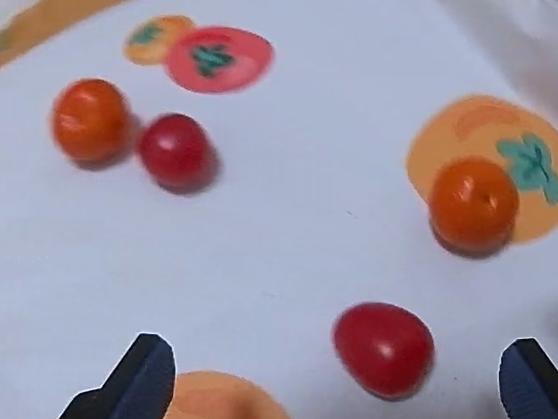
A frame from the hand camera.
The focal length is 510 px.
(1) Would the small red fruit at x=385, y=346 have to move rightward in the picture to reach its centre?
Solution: no
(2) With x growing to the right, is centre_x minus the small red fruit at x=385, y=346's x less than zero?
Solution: yes
